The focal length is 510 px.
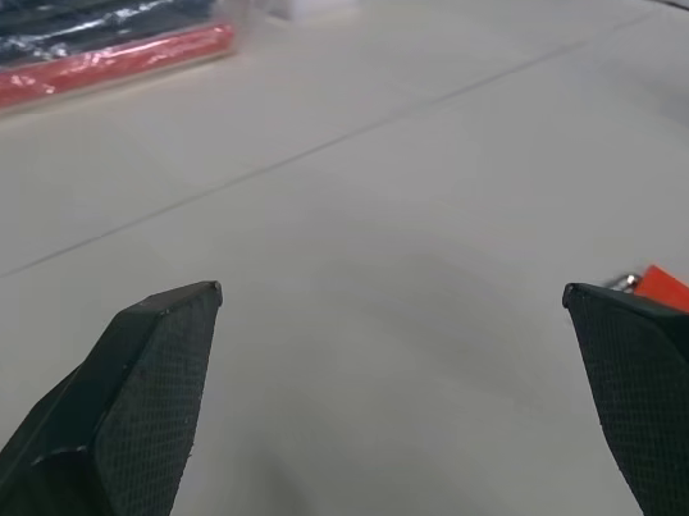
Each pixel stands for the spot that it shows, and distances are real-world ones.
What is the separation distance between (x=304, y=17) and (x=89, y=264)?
11.67 inches

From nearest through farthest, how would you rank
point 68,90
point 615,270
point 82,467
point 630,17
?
point 82,467, point 615,270, point 68,90, point 630,17

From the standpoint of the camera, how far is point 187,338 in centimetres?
8.4

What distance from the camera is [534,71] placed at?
38.3 centimetres

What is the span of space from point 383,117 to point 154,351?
0.890ft

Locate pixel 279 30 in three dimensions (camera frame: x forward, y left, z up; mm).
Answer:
(404, 52, 182)

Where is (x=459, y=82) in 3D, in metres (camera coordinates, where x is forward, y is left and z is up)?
(0.360, -0.082, 0.125)

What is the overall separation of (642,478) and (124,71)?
33.8 centimetres

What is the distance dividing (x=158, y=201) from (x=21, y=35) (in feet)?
0.47

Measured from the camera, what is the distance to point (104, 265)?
0.21m

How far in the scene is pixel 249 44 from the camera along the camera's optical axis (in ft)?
1.26

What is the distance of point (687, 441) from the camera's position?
0.07 m

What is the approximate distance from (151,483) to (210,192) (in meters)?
0.20

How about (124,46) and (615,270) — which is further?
(124,46)

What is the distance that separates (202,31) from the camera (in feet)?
1.10

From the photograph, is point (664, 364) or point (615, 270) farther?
point (615, 270)

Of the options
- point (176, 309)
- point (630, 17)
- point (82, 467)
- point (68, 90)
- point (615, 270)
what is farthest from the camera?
point (630, 17)

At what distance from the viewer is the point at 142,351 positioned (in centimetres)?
6.7

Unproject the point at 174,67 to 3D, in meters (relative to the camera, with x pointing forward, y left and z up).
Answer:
(0.339, 0.114, 0.128)

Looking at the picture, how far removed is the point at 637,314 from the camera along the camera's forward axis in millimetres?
77

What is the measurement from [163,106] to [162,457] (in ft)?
0.94

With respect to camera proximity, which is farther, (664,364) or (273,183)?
(273,183)

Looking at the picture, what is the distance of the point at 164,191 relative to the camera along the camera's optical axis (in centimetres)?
25.1
